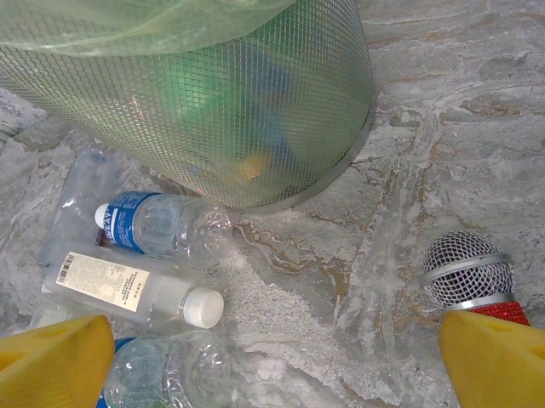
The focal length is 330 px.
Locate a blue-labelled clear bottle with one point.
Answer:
(153, 225)

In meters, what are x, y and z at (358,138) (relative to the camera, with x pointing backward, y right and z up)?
(-0.281, 0.072, 0.056)

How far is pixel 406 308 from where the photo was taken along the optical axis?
22.6cm

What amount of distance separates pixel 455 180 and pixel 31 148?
714mm

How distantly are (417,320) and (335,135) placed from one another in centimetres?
14.4

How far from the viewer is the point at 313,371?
0.24 metres

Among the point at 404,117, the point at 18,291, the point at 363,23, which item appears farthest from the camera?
the point at 18,291

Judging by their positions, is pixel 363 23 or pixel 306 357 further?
pixel 363 23

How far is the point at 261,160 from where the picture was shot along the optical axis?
0.24 meters

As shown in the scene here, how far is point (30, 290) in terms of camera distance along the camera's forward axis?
0.44 m

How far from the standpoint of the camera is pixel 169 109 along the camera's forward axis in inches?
6.93

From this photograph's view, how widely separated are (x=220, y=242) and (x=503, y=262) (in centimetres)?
22.3

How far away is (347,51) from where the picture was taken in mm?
226

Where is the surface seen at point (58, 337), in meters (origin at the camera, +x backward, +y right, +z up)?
(-0.076, -0.050, -0.031)

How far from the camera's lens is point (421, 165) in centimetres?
26.1

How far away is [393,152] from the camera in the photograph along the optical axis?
277 millimetres

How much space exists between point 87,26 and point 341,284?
0.22 m

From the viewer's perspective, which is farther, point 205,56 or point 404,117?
point 404,117
